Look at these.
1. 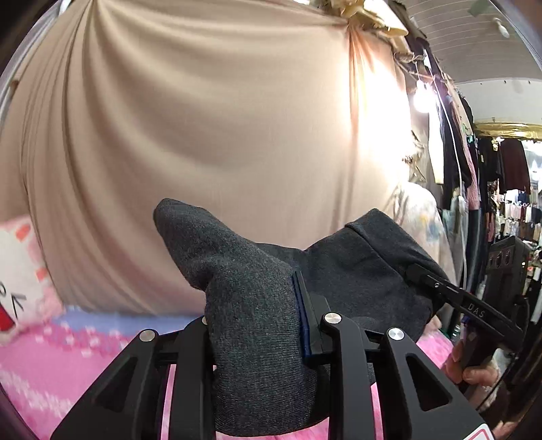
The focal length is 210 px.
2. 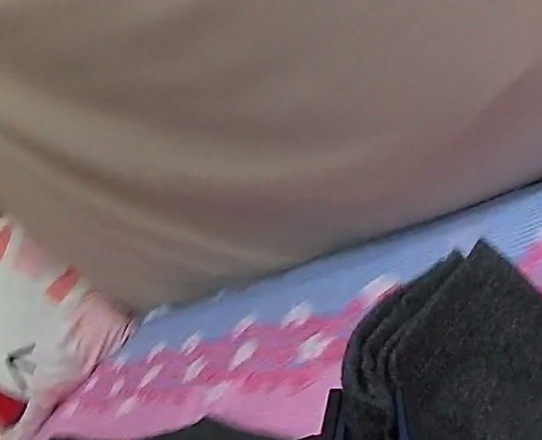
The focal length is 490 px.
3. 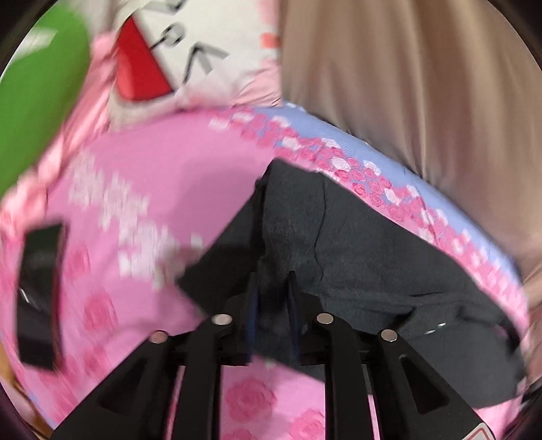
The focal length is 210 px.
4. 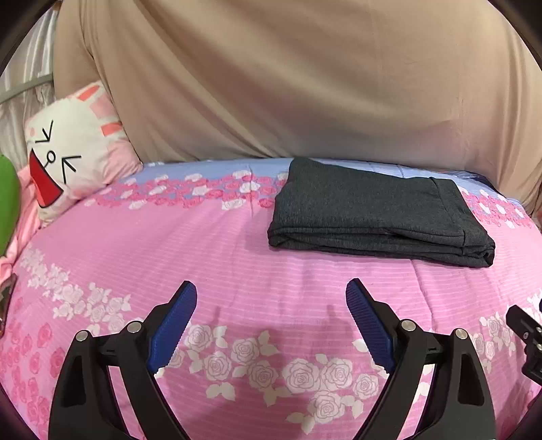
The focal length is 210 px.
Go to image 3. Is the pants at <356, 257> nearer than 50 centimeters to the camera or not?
yes

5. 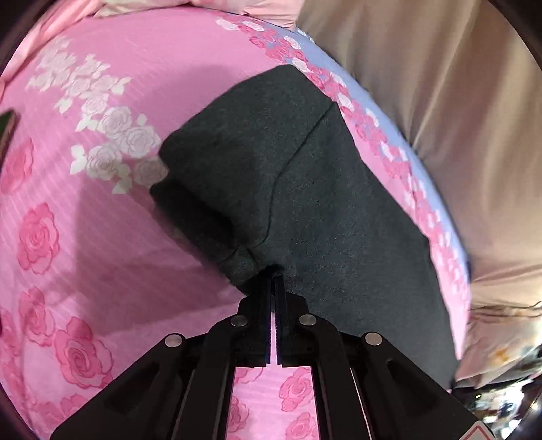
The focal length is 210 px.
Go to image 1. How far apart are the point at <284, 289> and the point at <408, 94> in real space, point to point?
119.0 centimeters

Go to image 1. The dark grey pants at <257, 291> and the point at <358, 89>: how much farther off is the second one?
52.0 centimeters

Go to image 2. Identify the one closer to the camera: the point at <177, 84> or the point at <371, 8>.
the point at <371, 8>

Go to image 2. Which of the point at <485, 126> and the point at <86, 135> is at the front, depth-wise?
the point at <485, 126>

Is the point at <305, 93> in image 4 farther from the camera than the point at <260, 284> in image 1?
yes

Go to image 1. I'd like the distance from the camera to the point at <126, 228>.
41.8 centimeters

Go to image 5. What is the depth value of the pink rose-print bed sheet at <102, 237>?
7.5 centimeters

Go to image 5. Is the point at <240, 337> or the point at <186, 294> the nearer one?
the point at <240, 337>

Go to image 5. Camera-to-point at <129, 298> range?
7.7 centimeters

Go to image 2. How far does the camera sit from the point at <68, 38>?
43.4 centimeters

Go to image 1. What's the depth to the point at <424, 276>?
17.5 centimeters

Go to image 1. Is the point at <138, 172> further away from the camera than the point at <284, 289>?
yes

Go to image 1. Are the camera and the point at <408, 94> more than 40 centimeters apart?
yes

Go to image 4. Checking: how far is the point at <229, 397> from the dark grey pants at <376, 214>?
20.6 centimeters

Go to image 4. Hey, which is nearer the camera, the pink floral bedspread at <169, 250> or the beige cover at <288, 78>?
the pink floral bedspread

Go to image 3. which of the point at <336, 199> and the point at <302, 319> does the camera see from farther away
the point at <336, 199>

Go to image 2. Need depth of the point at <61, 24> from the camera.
42.3 centimeters

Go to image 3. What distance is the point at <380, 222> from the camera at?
20.8 centimeters

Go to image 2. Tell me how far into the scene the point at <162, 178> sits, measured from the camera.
53.0 centimeters

